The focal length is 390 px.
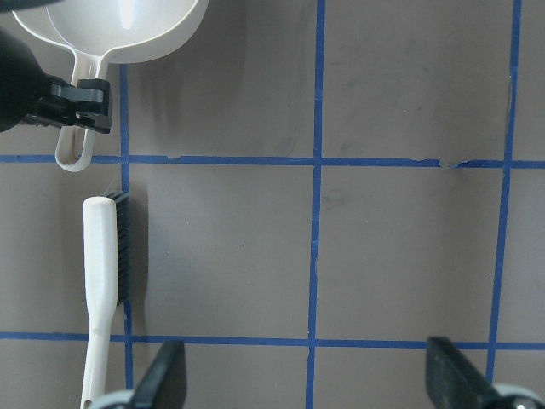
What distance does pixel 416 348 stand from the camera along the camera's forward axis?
20.48 inches

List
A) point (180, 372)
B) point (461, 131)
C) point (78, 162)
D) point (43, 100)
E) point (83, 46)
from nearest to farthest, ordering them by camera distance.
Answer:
point (180, 372), point (43, 100), point (78, 162), point (83, 46), point (461, 131)

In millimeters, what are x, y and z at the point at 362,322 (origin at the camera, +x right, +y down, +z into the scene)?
(112, 159, 518)

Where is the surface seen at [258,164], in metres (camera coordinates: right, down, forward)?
(-0.024, -0.048, 0.499)

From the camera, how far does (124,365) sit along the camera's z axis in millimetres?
532

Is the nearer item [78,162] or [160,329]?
[78,162]

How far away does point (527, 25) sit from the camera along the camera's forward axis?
0.473 meters

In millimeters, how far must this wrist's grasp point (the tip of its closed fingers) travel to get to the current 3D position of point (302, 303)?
366

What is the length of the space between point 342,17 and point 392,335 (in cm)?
40.8

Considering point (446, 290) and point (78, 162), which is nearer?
point (78, 162)

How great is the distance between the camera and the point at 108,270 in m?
0.463

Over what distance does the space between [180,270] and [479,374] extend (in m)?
0.442

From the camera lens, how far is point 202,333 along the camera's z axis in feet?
1.721

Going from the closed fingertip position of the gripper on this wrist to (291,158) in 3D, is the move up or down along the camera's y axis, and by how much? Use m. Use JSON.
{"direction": "up", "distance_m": 0.114}

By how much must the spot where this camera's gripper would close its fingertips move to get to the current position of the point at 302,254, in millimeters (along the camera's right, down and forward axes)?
(22, 8, 351)

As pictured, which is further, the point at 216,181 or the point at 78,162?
the point at 216,181

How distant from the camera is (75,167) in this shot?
1.232 feet

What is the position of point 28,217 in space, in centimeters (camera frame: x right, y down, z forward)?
(-32.5, 2.1, 51.2)

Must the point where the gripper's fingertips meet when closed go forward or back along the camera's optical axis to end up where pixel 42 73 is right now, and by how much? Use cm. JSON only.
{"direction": "forward", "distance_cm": 13.8}

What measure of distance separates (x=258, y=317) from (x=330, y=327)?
0.317ft

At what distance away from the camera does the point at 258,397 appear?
1.746 ft

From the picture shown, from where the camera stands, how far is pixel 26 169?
0.505m

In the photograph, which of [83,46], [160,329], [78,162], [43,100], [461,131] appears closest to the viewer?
[43,100]

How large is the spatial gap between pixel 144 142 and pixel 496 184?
1.466 ft

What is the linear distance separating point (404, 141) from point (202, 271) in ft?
1.008

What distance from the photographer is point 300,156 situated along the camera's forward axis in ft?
1.629

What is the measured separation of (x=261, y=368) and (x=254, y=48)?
41.5cm
